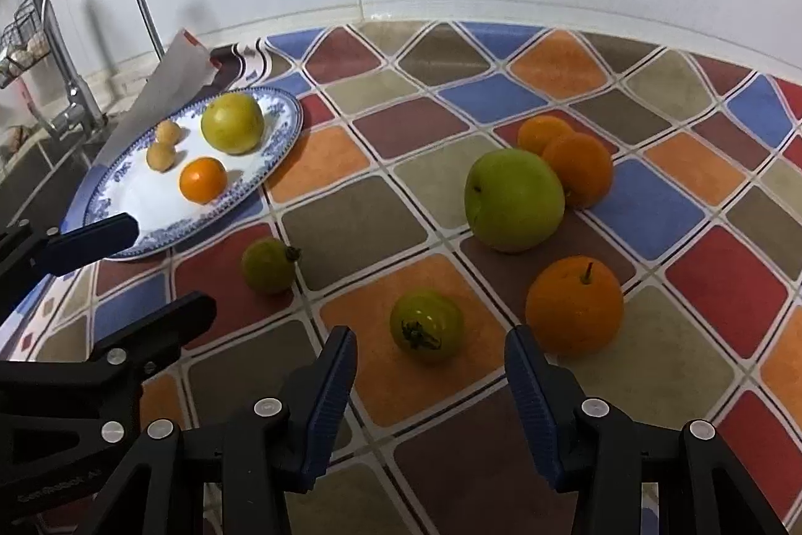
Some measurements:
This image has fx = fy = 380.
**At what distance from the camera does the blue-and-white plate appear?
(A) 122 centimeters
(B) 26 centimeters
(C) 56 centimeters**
B

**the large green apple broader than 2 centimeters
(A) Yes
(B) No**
A

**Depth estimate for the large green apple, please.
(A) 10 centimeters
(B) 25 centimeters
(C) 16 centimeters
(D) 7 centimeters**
C

